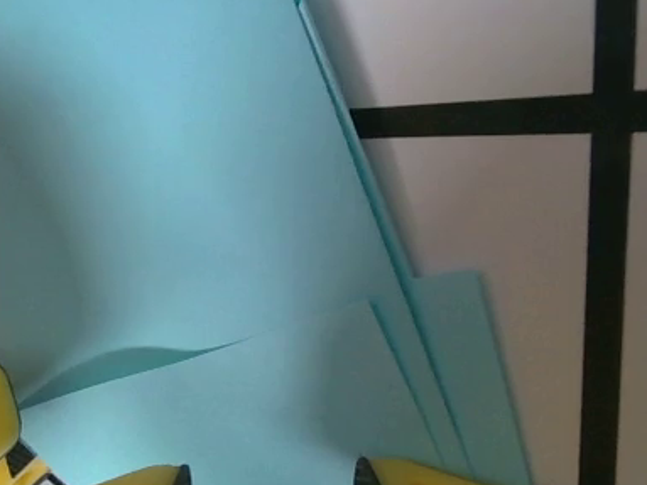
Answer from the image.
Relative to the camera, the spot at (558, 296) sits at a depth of 7.5 centimetres.
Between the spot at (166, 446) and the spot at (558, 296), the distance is 8.0 centimetres.
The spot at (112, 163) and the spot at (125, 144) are 0.7 centimetres apart.
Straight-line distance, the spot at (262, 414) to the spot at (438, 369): 3.3 centimetres.
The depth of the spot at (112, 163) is 13.0 centimetres.
